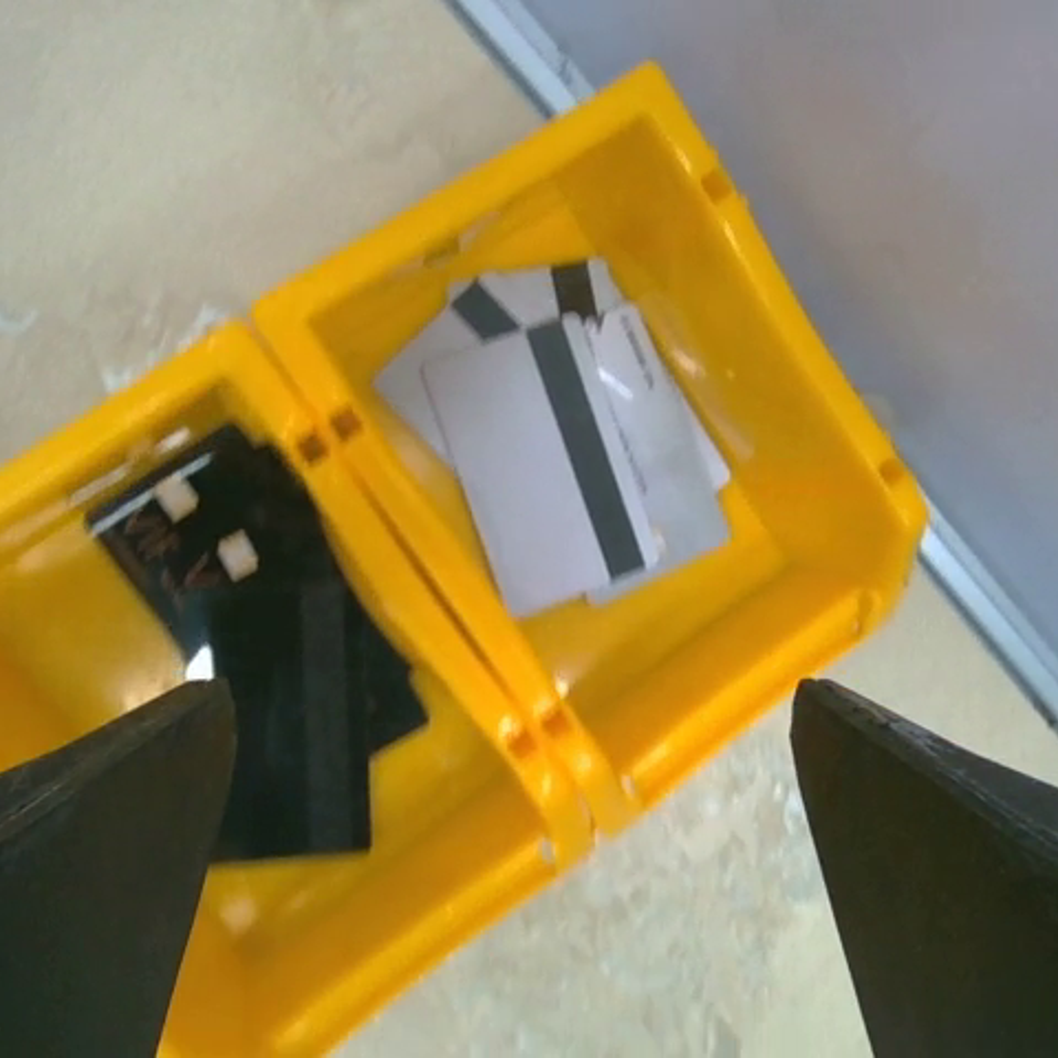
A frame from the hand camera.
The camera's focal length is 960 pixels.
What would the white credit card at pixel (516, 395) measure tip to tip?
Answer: 88 mm.
